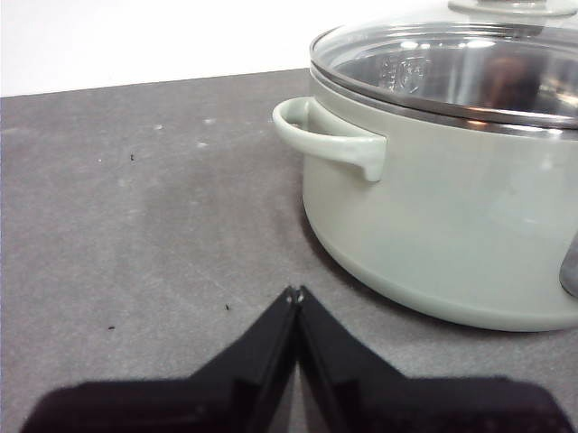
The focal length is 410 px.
Say the depth of the surface at <533, 45>. (Unit: cm) 32.9 cm
Give an estimate of the distance between the surface at <17, 379> and the surface at <488, 256>. (Unit: cm) 25.7 cm
Give the depth of the surface at <239, 159> relative to the camera. (Unit: cm) 44.1 cm
what's the real distance the surface at <135, 137> to the surface at <533, 45>
(Unit: cm) 41.6 cm
Check whether the distance from the camera to the surface at <135, 137> exceeds 20 cm. True or false? true
